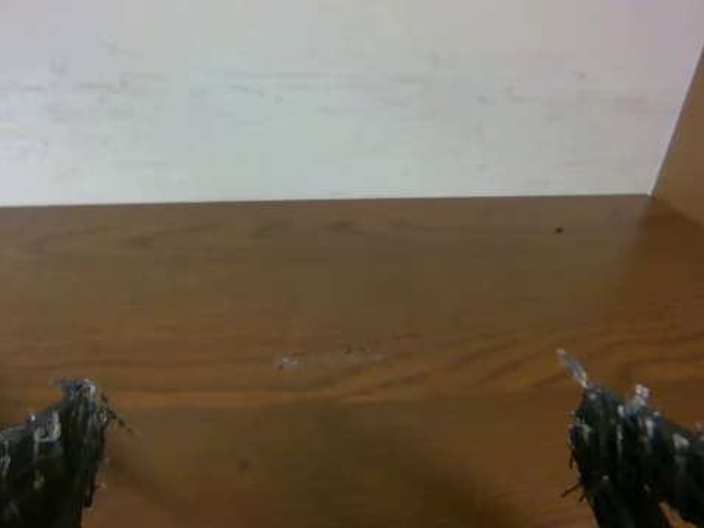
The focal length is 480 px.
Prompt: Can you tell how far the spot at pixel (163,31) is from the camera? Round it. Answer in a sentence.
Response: Along the camera's viewing axis, the spot at pixel (163,31) is 50 centimeters out.

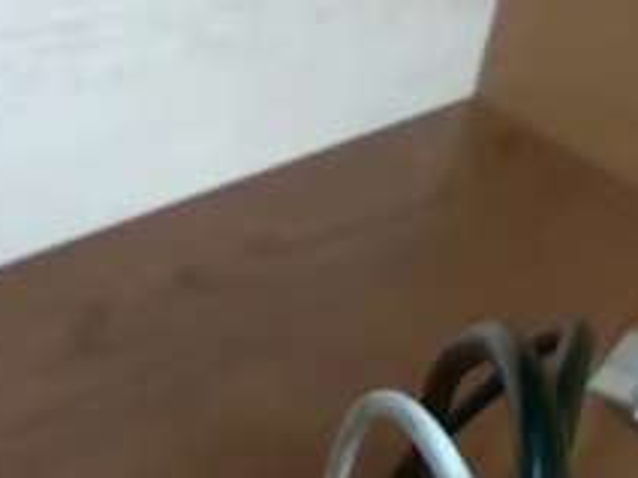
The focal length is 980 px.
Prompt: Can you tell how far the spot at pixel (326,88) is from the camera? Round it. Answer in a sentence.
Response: Along the camera's viewing axis, the spot at pixel (326,88) is 84 centimeters out.

